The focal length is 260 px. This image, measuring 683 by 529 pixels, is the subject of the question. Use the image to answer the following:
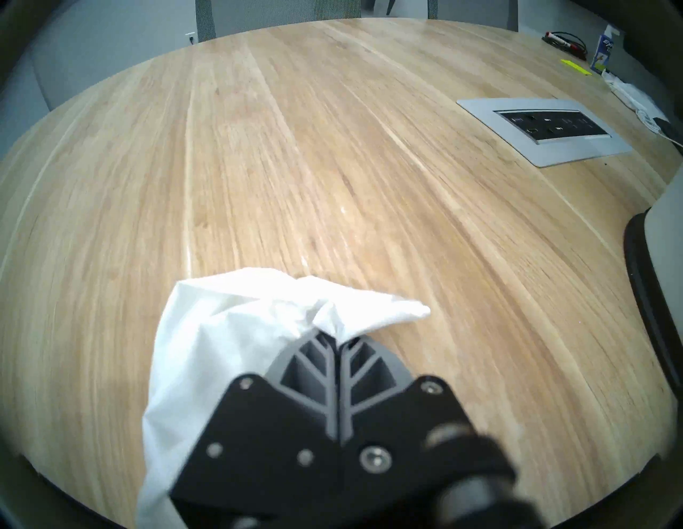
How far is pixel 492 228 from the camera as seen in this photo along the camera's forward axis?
0.157 m

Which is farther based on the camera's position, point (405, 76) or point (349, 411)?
point (405, 76)

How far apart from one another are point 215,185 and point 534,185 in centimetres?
23.8

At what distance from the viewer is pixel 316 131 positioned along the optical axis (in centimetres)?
21.7

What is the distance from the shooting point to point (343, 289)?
0.122m

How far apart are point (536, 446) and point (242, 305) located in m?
0.147

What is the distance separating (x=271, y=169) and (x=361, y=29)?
479 mm

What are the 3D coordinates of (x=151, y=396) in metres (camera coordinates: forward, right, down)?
(0.099, -0.082, 0.058)

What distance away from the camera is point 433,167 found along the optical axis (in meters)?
0.190

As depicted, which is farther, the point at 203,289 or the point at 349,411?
the point at 203,289

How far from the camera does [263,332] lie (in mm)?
117

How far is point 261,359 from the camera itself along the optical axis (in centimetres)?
11.3

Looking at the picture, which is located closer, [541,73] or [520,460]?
[520,460]

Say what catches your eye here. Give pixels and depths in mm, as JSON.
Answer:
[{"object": "socket plate", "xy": [543, 129], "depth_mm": 235}, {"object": "tissue", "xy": [236, 332], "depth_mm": 117}, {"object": "wooden table", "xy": [332, 166], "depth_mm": 189}]

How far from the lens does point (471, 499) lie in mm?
40

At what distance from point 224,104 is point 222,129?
56mm

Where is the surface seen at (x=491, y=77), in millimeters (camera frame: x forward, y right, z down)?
(316, 213, -261)

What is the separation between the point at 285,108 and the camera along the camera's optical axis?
0.796ft
